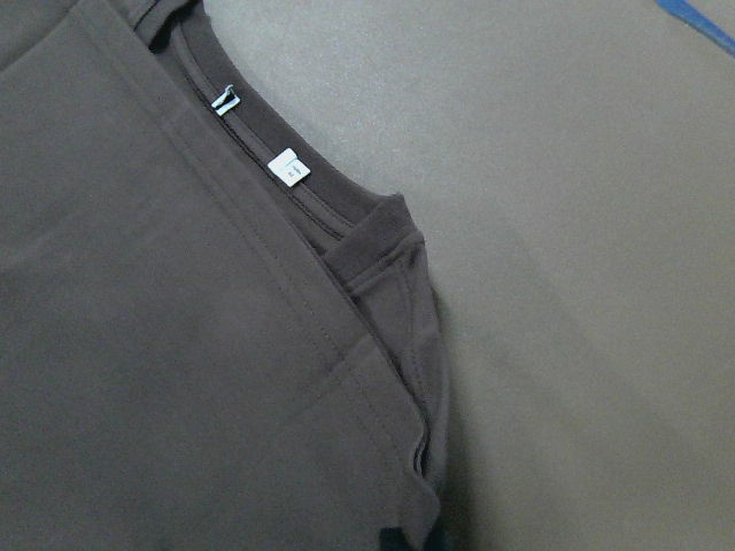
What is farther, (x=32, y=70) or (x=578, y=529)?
(x=32, y=70)

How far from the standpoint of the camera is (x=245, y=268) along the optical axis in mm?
239

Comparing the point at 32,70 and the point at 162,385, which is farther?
the point at 32,70

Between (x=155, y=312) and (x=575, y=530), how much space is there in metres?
0.194

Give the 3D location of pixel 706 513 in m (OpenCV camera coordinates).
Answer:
(0.119, 0.085, 0.186)

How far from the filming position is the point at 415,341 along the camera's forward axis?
0.702 ft

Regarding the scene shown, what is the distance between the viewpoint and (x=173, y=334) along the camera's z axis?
237 millimetres

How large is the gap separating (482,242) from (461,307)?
1.16 inches

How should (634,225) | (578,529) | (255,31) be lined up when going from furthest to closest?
(255,31), (634,225), (578,529)

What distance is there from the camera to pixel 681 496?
0.620 ft

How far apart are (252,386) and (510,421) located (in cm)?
10.6

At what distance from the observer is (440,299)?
22.2cm

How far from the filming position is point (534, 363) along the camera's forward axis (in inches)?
8.24

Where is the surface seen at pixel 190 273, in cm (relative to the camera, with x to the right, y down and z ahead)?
(-8.2, 0.0, 24.3)

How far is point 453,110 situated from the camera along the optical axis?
0.245 metres

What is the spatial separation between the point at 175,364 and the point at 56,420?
0.058 meters

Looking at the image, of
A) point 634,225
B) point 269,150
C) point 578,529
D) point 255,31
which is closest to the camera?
point 578,529

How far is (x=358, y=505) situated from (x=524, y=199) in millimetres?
142

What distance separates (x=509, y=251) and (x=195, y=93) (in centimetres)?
17.4

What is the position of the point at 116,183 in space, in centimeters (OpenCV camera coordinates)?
(-12.5, -4.5, 26.3)

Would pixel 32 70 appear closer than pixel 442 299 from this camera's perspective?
No

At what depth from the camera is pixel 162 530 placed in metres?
0.213

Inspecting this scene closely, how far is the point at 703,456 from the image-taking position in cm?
19.1
